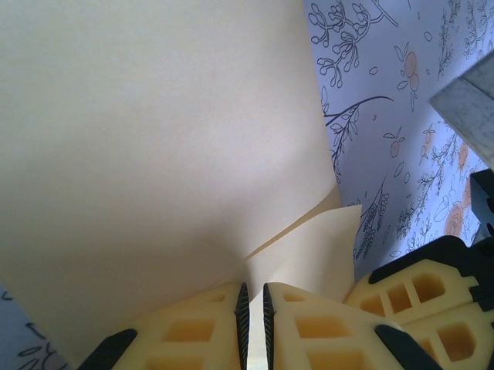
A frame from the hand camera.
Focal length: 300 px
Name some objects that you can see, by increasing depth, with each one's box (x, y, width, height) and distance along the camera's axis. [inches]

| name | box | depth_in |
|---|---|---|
| beige paper sheet | [0, 0, 339, 366] | 2.8 |
| beige paper sheet | [221, 206, 140, 158] | 4.6 |

